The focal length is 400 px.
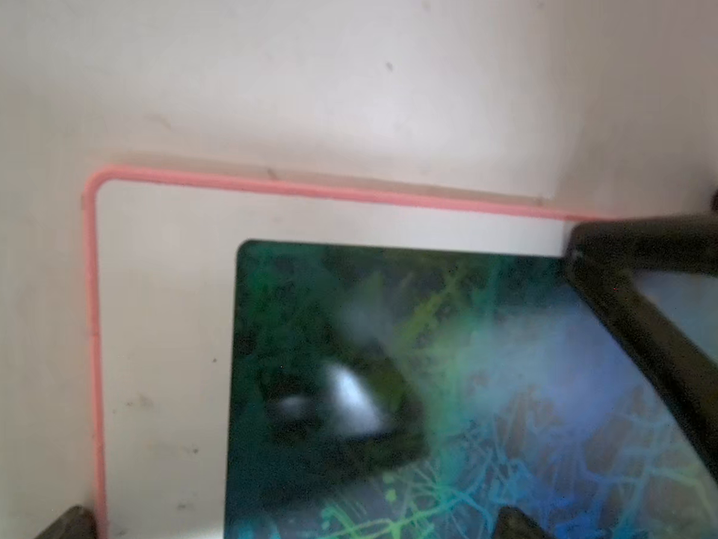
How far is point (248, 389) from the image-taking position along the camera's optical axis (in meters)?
0.085

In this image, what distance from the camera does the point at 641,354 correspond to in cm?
10.7

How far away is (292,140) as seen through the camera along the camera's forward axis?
80mm

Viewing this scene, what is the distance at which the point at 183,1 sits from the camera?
6.9 cm

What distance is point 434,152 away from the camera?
0.094 metres

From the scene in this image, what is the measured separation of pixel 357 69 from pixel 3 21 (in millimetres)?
61

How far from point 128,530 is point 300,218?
0.243 feet

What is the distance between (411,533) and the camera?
112 millimetres

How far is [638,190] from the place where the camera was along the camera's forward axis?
0.120m

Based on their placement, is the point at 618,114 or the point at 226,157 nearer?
the point at 226,157

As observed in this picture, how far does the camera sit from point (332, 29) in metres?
0.080

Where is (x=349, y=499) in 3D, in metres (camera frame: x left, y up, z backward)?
(0.003, -0.055, -0.101)

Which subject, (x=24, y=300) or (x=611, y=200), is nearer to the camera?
(x=24, y=300)

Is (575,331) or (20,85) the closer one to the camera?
(20,85)

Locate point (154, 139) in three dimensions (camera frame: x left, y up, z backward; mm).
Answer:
(37, 22, -70)

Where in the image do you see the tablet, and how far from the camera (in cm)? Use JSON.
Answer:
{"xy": [156, 327], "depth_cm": 7.4}

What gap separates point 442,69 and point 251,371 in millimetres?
72
